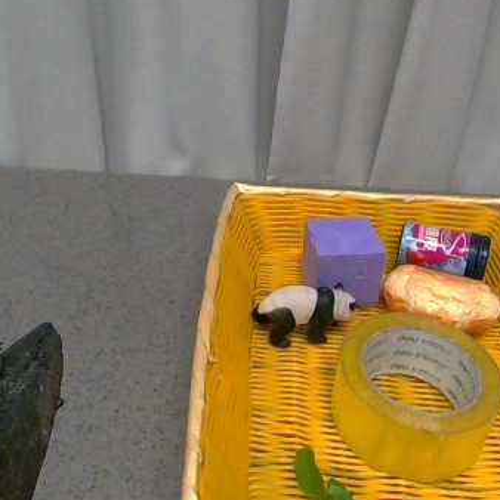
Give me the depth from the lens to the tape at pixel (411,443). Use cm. 36.7
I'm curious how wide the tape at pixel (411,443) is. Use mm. 101
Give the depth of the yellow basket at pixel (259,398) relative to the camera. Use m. 0.438
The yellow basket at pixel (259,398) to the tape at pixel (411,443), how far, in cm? 11.8
